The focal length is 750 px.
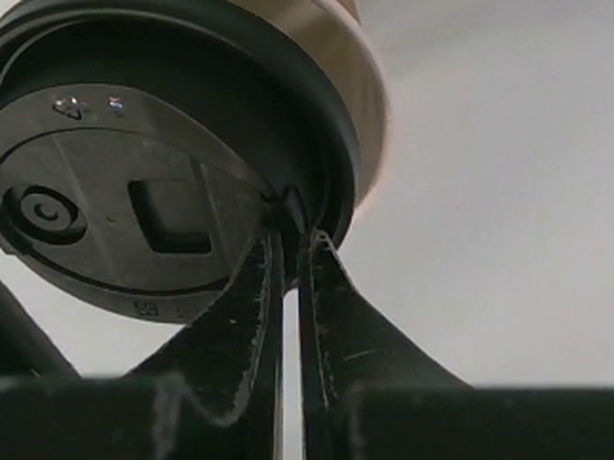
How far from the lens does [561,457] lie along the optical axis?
3.3 centimetres

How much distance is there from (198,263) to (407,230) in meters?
0.164

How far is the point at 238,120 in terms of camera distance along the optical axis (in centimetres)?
14.0

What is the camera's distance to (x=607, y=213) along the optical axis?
1.000ft

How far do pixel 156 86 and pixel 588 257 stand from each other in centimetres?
23.9

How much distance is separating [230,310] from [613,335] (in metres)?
0.293

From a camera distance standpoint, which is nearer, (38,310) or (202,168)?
(202,168)

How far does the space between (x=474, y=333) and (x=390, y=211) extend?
3.19 inches

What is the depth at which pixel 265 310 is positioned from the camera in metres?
0.101

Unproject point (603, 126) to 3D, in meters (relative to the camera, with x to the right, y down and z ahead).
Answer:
(0.112, -0.039, 0.279)

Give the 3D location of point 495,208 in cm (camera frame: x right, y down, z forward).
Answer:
(7.7, -0.9, 30.5)

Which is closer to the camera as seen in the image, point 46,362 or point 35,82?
point 35,82

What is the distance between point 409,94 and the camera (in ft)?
0.896

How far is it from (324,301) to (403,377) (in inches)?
0.96

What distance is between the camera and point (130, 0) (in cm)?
13.7

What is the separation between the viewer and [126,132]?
14.1 centimetres

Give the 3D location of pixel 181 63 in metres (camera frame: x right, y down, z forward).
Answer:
(-0.024, -0.032, 0.139)

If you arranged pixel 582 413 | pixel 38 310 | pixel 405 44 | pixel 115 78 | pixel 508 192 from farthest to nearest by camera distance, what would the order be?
pixel 38 310
pixel 508 192
pixel 405 44
pixel 115 78
pixel 582 413

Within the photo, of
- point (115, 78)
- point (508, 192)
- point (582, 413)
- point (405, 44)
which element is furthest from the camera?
point (508, 192)

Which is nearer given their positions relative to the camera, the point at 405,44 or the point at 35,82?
the point at 35,82

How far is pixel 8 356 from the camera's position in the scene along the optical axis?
1.223 ft

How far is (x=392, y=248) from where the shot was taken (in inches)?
12.58

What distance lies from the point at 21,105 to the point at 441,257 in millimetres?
216
